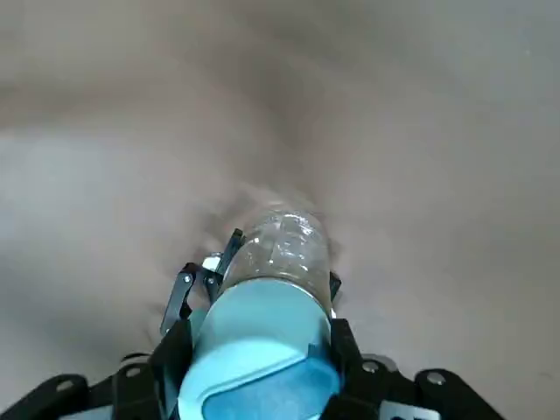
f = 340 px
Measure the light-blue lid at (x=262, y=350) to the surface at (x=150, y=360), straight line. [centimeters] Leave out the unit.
3.8
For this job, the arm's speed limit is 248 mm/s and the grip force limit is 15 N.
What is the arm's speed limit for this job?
The arm's speed limit is 248 mm/s.
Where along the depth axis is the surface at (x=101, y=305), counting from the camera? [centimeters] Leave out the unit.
36.0
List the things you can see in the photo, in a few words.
Black gripper, clear and light-blue container, plain greyish surface
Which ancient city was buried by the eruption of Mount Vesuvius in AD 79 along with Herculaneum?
Pompeii was buried by that eruption along with Herculaneum.
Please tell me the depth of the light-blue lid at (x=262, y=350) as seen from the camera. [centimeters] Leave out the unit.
12.0
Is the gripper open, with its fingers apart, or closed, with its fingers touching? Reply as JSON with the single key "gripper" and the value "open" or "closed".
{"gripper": "open"}
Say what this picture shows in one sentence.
A see-through, rounded container with a light-blue part sits between the black fingers of a gripper, in front of a plain, blurry greyish-beige surface.
